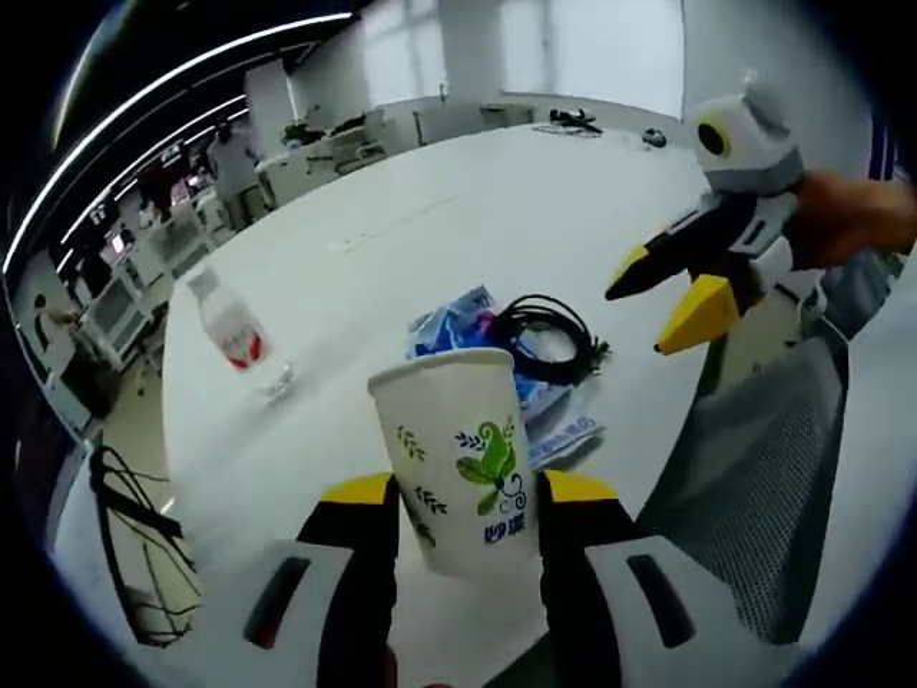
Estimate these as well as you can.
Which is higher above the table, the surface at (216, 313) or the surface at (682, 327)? surface at (682, 327)
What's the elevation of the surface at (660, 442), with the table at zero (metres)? 0.000
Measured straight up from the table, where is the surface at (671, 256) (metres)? 0.151
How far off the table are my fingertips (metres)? 0.129
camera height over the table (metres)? 0.254
